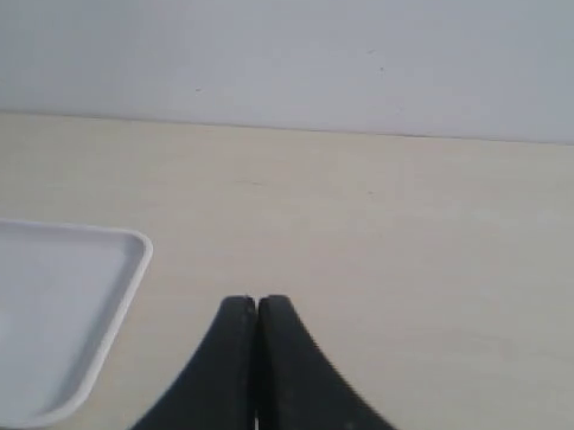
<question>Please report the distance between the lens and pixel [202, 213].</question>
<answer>around 52.3 cm</answer>
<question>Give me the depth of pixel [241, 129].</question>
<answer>around 68.5 cm</answer>
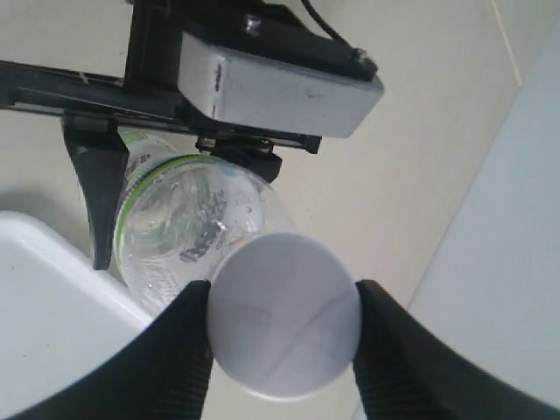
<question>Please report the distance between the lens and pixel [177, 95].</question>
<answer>around 17.9 cm</answer>
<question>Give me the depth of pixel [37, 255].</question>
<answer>around 28.8 cm</answer>
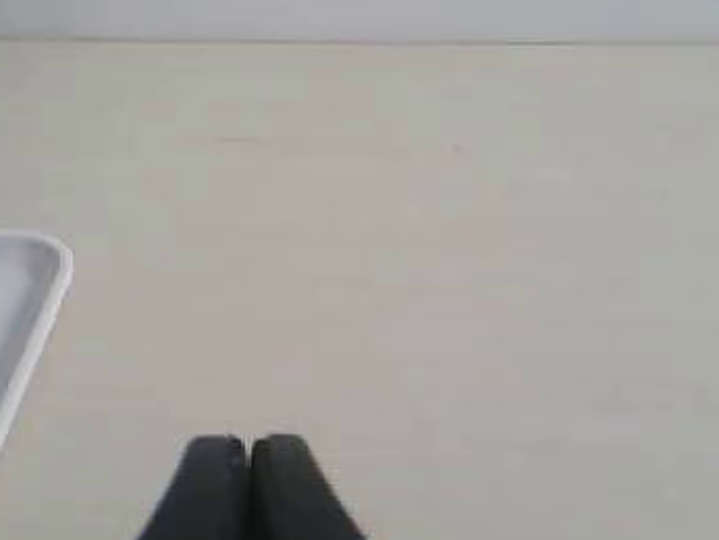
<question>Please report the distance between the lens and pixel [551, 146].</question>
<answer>around 56.8 cm</answer>
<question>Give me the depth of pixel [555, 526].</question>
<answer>around 35.4 cm</answer>
